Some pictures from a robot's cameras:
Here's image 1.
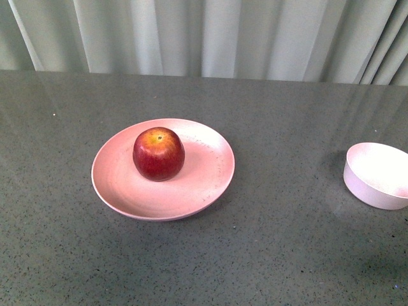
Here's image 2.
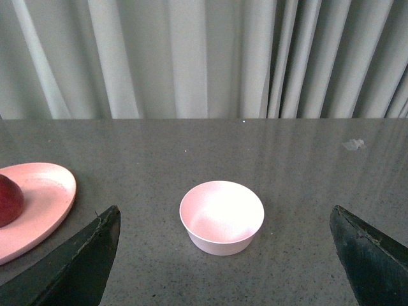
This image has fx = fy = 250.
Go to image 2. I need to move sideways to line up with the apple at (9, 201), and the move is 31.0 centimeters left.
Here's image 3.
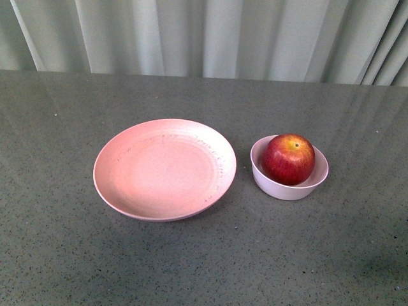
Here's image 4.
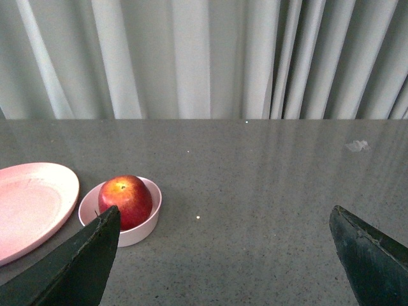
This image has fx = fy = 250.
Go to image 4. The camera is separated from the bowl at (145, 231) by 36.1 centimeters.
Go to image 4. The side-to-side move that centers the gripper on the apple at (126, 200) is 11.5 centimeters left.
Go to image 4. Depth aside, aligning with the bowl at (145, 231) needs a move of 9.3 centimeters left and 20.4 centimeters down.
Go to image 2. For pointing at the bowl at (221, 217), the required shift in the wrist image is down.
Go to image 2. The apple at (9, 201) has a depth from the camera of 38.9 centimeters.
